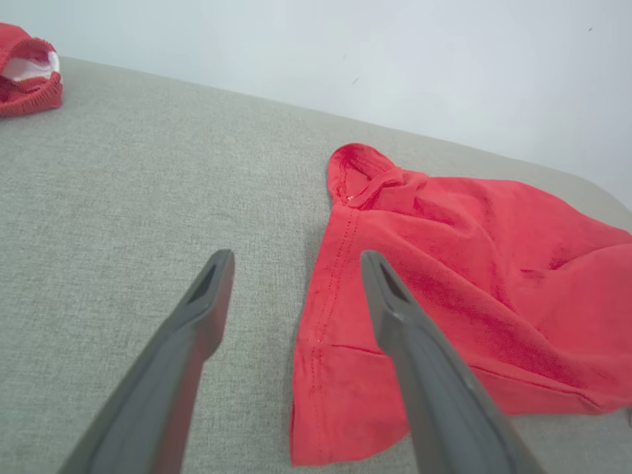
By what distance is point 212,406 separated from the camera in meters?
0.14

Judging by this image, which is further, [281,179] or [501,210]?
[501,210]

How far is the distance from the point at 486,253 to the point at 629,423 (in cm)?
15.6

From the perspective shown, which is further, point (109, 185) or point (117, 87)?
point (117, 87)

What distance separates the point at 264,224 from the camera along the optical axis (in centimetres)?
22.4

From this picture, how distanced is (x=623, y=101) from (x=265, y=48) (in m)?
0.76

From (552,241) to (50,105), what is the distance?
452 millimetres

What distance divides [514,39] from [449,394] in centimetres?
71.8

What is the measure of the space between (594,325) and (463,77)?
518 millimetres

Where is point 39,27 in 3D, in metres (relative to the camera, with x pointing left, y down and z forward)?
(0.411, -0.314, 0.432)

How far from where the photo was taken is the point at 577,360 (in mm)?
202

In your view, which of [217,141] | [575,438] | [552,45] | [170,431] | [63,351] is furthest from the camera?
[552,45]

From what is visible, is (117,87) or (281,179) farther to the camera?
(117,87)

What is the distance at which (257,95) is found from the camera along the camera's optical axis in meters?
0.56

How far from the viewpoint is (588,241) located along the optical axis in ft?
1.02

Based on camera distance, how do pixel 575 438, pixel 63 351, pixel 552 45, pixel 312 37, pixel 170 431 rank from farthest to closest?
pixel 552 45 > pixel 312 37 > pixel 575 438 > pixel 63 351 > pixel 170 431

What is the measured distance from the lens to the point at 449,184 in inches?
12.63

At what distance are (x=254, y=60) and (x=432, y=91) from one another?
1.094 ft

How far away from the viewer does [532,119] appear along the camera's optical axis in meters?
0.70

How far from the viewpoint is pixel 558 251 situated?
0.988 ft

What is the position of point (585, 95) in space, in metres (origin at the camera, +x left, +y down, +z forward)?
(-0.548, -0.289, 0.684)

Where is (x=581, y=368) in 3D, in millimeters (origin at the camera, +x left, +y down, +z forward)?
(-163, 81, 200)

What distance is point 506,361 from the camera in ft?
0.63
